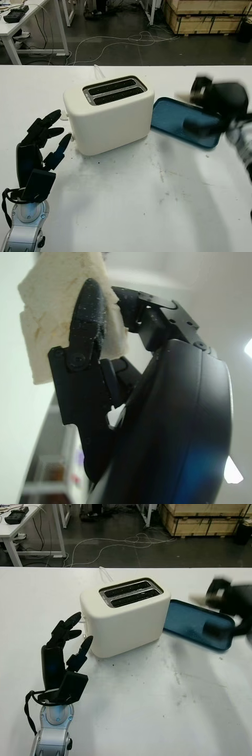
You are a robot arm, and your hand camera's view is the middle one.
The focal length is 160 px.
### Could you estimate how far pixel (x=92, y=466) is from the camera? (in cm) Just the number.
7.0

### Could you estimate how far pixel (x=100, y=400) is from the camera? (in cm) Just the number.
7.5

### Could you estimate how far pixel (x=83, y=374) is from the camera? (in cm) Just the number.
7.6

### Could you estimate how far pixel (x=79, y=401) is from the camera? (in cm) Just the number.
7.4

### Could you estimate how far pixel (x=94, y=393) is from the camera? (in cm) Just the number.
7.5

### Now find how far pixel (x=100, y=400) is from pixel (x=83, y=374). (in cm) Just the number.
1.5

